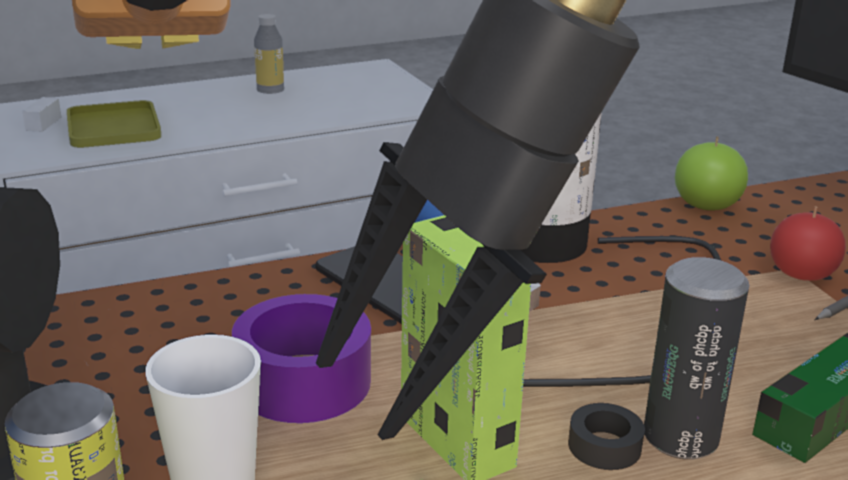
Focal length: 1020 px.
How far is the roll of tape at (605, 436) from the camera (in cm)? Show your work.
True span ≈ 5.0 cm
Opposite edges: (569, 432), (642, 440)
Span in pixels = √((642 - 569)² + (440 - 432)²) = 73 px
Distance from the camera = focal length × true span / span in pixels = 1020 × 5.0 / 73 = 69.9 cm
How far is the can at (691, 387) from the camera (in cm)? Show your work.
True span ≈ 14.0 cm
Opposite edges: (681, 458), (710, 258)
Span in pixels = √((710 - 681)² + (458 - 258)²) = 202 px
Distance from the camera = focal length × true span / span in pixels = 1020 × 14.0 / 202 = 70.7 cm
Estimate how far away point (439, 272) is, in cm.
64.4
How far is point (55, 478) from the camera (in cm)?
50.9
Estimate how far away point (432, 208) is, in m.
0.940
